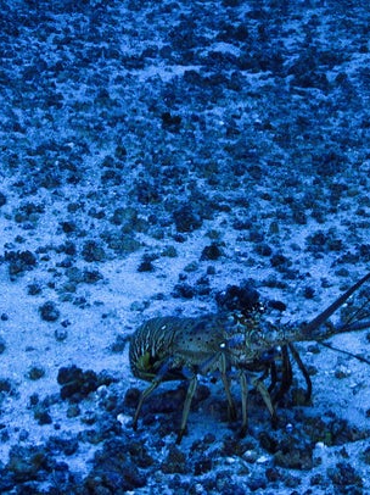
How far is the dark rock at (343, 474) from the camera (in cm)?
410.9
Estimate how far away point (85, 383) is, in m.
4.852
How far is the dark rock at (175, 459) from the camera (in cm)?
425.8
